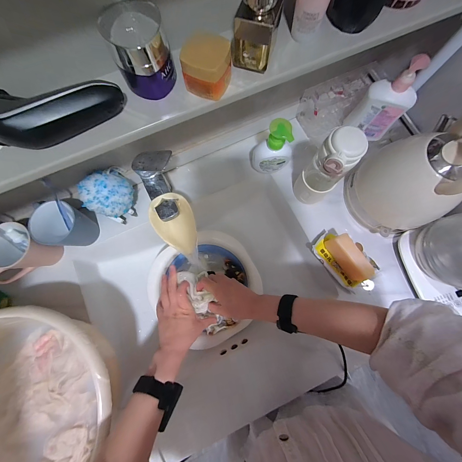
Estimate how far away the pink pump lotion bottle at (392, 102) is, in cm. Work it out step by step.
Edge pixels: (429, 57), (359, 128)
True span ≈ 21.7 cm
Span in pixels = √((429 - 359)² + (128 - 57)²) = 100 px
Focal length ≈ 220 px
Depth = focal length · true span / span in pixels = 220 · 21.7 / 100 = 47.7 cm
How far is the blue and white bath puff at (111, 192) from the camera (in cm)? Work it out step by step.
Edge pixels: (78, 195), (136, 195)
True span ≈ 12.5 cm
Span in pixels = 136 - 78 = 58 px
Depth = focal length · true span / span in pixels = 220 · 12.5 / 58 = 47.4 cm
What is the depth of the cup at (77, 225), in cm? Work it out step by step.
Edge pixels: (27, 226), (99, 226)
True span ≈ 15.7 cm
Span in pixels = 99 - 27 = 72 px
Depth = focal length · true span / span in pixels = 220 · 15.7 / 72 = 48.0 cm
